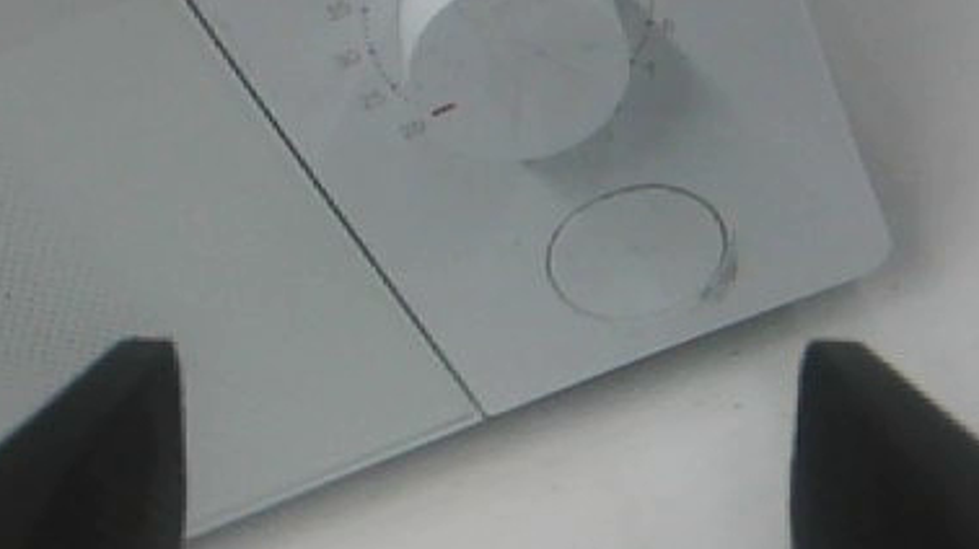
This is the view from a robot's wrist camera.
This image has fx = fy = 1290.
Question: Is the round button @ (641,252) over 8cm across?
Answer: no

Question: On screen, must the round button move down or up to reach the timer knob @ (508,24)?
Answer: up

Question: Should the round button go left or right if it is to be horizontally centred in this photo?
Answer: left

